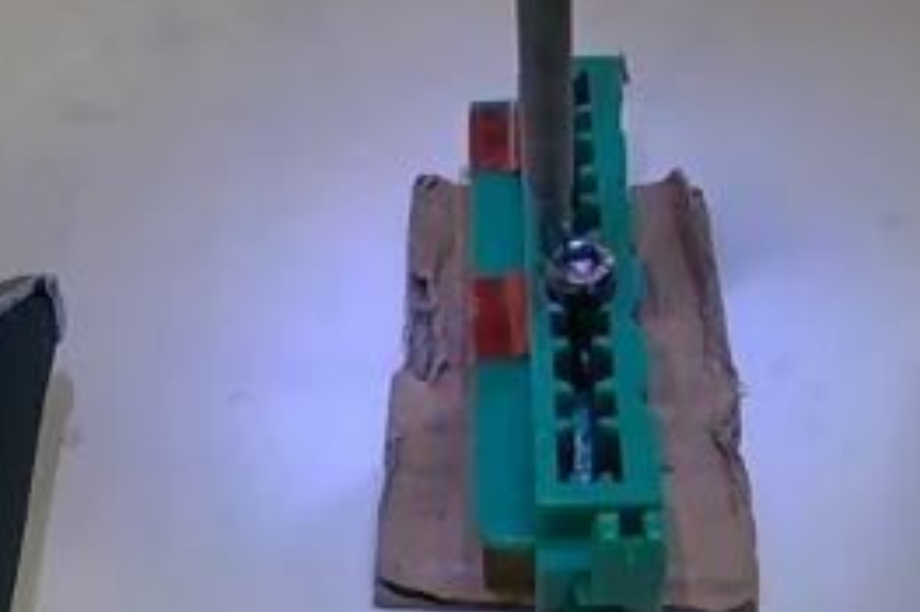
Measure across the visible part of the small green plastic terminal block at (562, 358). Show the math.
Actual span ≈ 1.3 cm
Endpoints: (474, 364), (645, 353)
Apparent span = √((645 - 474)² + (364 - 353)²) = 171 px
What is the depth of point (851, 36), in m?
0.137
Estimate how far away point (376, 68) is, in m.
0.138
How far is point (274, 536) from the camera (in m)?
0.105
